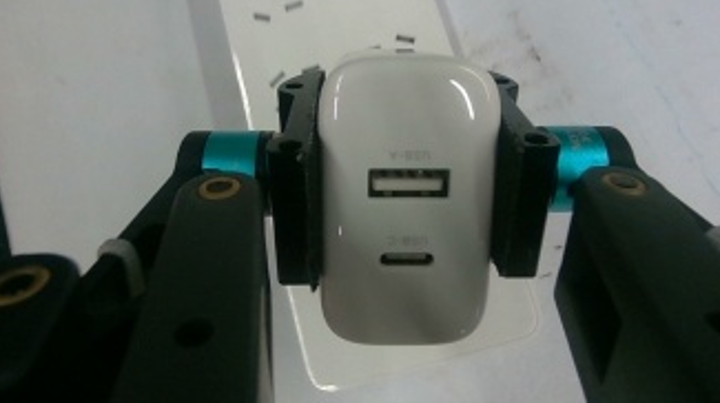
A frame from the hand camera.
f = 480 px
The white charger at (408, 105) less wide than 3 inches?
Yes

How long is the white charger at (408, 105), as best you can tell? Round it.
0.06 metres

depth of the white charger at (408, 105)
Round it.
0.09 metres

